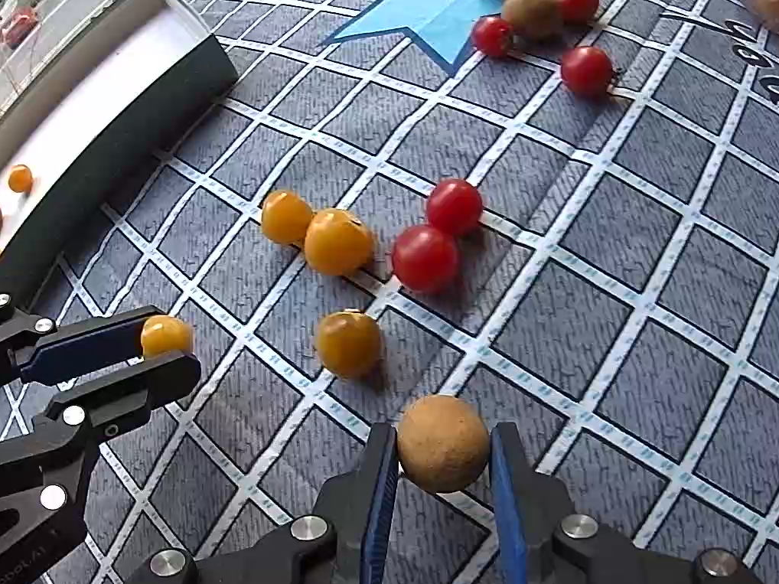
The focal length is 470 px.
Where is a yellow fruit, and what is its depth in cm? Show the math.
Pixel: (284, 213)
Edges: (274, 242), (294, 193)
Size in the image = sqrt((294 - 274)^2 + (242 - 193)^2) = 53 px
Real size ≈ 2.0 cm
Distance = focal length * real size / size in the image = 470 * 2.0 / 53 = 17.7 cm
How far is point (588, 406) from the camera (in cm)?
14.3
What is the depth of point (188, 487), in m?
0.156
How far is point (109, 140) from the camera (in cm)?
19.1
